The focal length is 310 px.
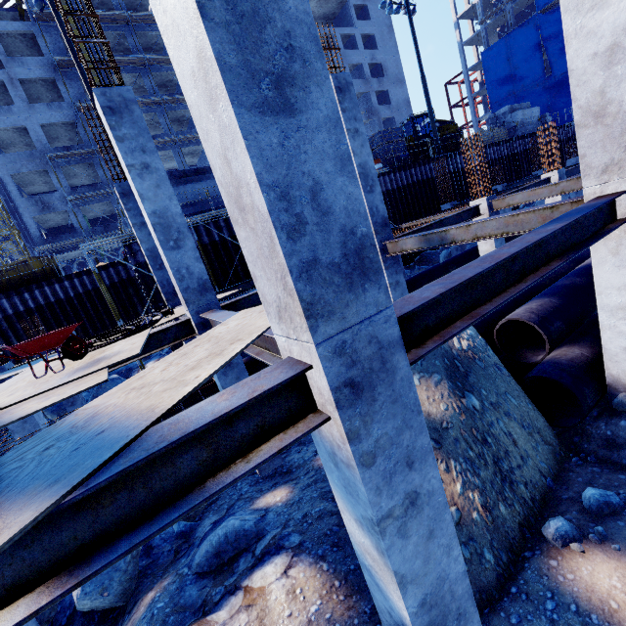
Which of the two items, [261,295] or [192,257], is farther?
[192,257]

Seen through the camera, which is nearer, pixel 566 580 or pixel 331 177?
pixel 331 177

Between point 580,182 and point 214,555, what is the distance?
40.5 feet

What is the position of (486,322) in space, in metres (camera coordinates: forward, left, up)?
(6.90, -3.83, -0.20)

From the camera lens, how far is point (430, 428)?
4285 mm

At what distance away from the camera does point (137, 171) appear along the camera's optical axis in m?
5.57

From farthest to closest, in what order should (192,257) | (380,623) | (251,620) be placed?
(192,257), (251,620), (380,623)

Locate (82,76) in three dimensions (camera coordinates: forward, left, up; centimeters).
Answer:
(1322, 973, 998)

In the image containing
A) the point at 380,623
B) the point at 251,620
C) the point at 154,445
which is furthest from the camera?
the point at 251,620

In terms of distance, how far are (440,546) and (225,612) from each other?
155 inches

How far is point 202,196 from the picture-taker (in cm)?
1812

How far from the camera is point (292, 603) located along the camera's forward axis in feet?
14.0

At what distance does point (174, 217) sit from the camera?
5891 mm

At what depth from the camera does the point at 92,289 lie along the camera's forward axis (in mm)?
19656

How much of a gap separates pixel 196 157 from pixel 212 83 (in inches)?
1868

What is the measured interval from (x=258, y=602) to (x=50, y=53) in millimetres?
45734

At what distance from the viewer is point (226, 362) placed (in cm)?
242

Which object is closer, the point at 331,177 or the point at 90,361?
the point at 331,177

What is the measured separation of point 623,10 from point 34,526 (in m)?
6.78

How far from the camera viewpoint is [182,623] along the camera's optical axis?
15.4 feet

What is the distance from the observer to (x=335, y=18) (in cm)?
4906

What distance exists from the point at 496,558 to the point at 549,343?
3.65 meters

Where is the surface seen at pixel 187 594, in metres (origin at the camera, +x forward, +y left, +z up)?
(5.15, 2.07, -4.63)
